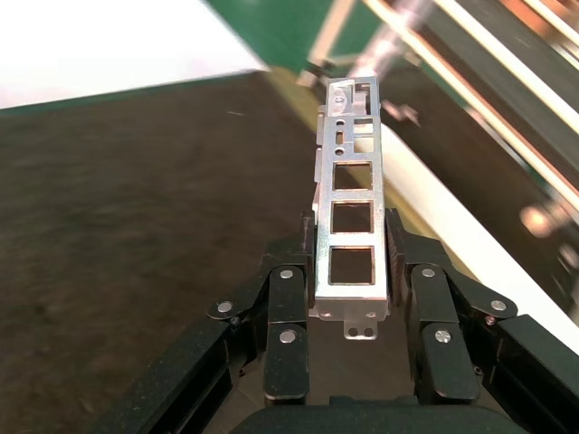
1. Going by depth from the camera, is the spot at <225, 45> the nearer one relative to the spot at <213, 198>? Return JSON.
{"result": false}
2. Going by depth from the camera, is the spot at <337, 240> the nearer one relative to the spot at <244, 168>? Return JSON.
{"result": true}
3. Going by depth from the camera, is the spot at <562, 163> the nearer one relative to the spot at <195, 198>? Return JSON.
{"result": false}
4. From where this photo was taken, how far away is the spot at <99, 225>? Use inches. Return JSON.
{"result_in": 12.4}
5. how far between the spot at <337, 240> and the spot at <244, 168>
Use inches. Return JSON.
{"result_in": 10.4}
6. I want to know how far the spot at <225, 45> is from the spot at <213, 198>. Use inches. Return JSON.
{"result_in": 16.2}
